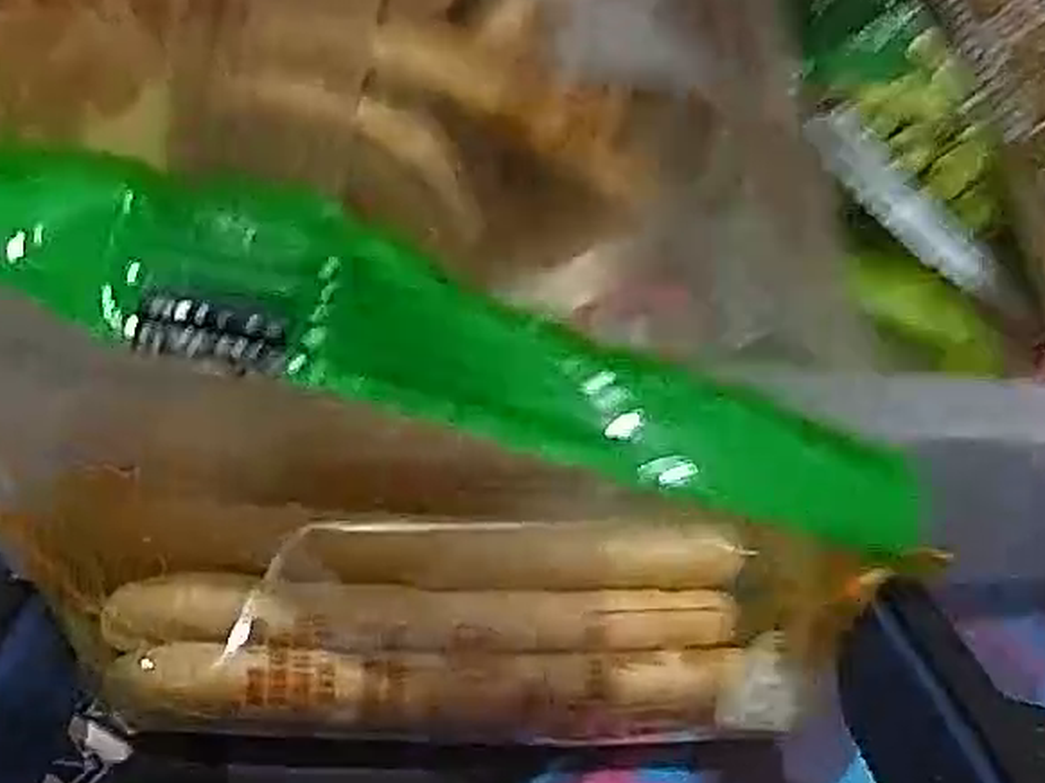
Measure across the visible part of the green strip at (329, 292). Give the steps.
Physical size ≈ 1.0 cm
Opposite edges: (303, 384), (351, 217)
Apparent size = sqrt((351 - 303)^2 + (384 - 217)^2) = 174 px
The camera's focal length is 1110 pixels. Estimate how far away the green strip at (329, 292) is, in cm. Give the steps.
Distance = focal length * physical size / apparent size = 1110 * 1.0 / 174 = 6.4 cm
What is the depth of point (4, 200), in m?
0.064
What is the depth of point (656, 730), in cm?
11.6
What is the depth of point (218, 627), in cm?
10.4
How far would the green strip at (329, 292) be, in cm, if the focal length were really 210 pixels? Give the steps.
Distance = focal length * physical size / apparent size = 210 * 1.0 / 174 = 1.2 cm
